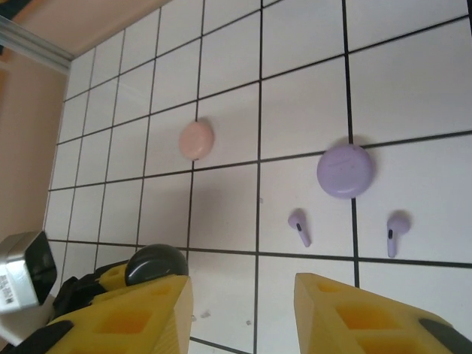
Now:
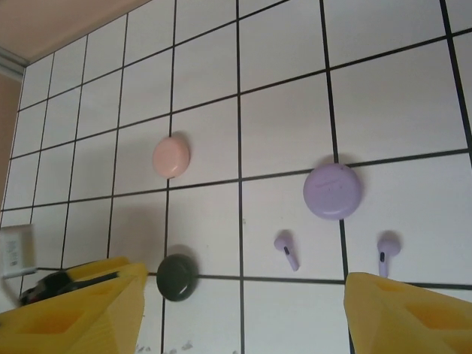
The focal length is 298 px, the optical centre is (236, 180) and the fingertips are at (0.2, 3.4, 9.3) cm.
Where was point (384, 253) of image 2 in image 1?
[392, 231]
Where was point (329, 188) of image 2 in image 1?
[341, 168]
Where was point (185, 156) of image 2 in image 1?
[209, 139]
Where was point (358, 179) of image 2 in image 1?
[370, 159]
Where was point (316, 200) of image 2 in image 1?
[328, 179]
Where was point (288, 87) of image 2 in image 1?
[308, 72]
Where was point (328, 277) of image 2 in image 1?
[337, 254]
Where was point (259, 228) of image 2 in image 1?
[275, 207]
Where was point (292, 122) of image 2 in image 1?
[310, 106]
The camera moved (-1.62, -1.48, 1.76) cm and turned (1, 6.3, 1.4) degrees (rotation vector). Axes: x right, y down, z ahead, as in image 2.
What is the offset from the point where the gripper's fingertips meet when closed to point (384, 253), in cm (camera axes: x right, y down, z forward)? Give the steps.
In image 1: (392, 231)
Lens distortion: small
Corrected for the turn = (392, 231) rotated by (-1, -6.3, -1.4) degrees = (354, 230)
Shift in x = 354 - 384 = -30 px
Pixels from centre = 354 - 236 = 118 px
Depth = (focal length * move right - pixels from centre * move ahead) / shift = (298 * (-1.62) - 118 * 1.76) / (-30) = (-482.76 - 207.68) / (-30) = -690.44 / (-30) = 23.0 cm
Right of the camera = (x - centre x) * depth / focal length = (384 - 236) * 23.0 / 298 = 11.4 cm
Down from the camera = (y - centre y) * depth / focal length = (253 - 180) * 23.0 / 298 = 5.6 cm
Offset = (right, down, depth) - fingertips = (11.4, 5.6, 23.0) - (0.2, 3.4, 9.3) = (11.2, 2.2, 13.7) cm
Is that point where the fingertips would close? no
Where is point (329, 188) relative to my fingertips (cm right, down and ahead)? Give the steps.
In image 1: (341, 168)
Lens distortion: small
Corrected for the turn = (341, 168) rotated by (-1, -6.3, -1.4) degrees = (305, 171)
Shift in x = 305 - 329 = -24 px
Pixels from centre = 305 - 236 = 69 px
Depth = (focal length * move right - pixels from centre * move ahead) / shift = (298 * (-1.62) - 69 * 1.76) / (-24) = (-482.76 - 121.44) / (-24) = -604.2 / (-24) = 25.2 cm
Right of the camera = (x - centre x) * depth / focal length = (329 - 236) * 25.2 / 298 = 7.9 cm
Down from the camera = (y - centre y) * depth / focal length = (188 - 180) * 25.2 / 298 = 0.7 cm
Offset = (right, down, depth) - fingertips = (7.9, 0.7, 25.2) - (0.2, 3.4, 9.3) = (7.7, -2.7, 15.9) cm
Is that point where the fingertips would close? no
